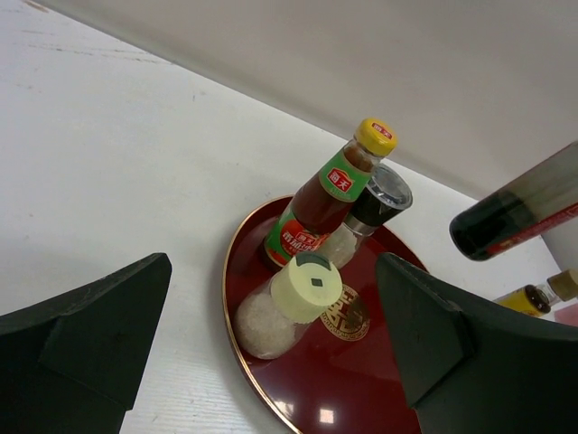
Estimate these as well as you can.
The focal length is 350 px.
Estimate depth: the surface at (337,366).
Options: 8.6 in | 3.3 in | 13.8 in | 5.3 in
13.8 in
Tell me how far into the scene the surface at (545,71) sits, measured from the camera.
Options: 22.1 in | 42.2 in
22.1 in
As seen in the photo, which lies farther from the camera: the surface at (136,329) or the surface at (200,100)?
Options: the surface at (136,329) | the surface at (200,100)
the surface at (200,100)
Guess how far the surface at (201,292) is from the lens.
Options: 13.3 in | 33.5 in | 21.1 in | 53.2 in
13.3 in
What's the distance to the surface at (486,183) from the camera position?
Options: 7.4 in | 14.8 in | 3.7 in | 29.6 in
29.6 in
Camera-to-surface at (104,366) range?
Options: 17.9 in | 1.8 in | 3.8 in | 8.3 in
3.8 in
